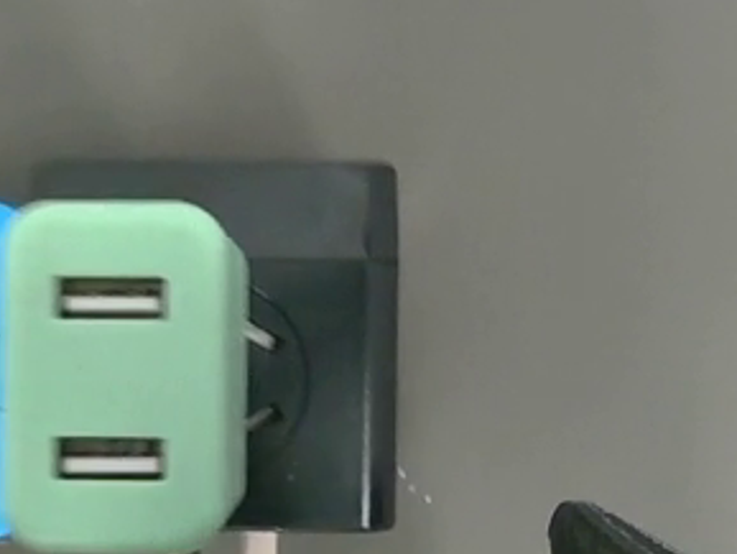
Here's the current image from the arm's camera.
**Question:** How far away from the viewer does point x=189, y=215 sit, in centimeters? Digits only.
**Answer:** 10.8

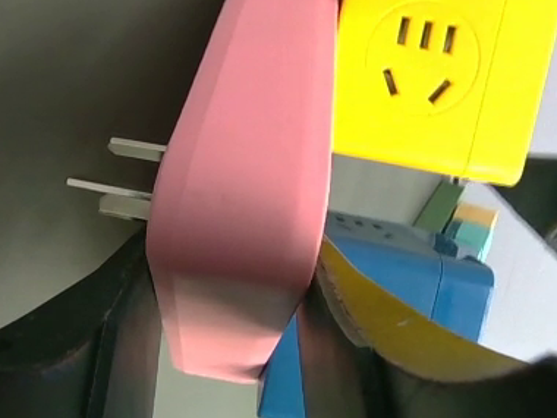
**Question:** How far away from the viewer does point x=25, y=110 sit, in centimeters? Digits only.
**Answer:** 13.2

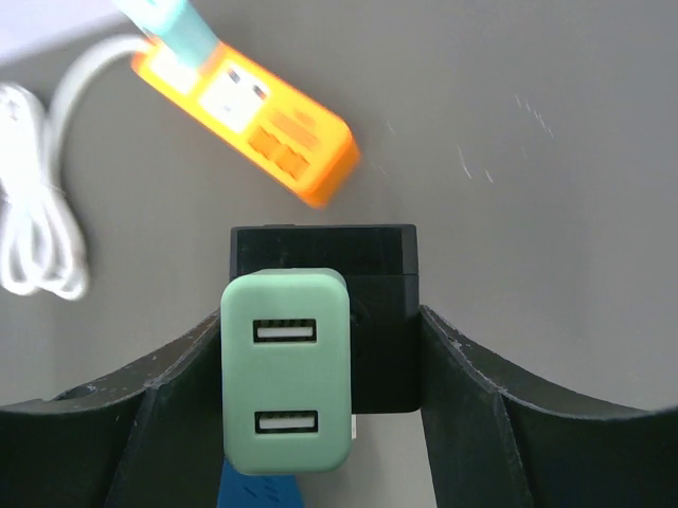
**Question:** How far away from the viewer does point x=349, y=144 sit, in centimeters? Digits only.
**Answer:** 24.1

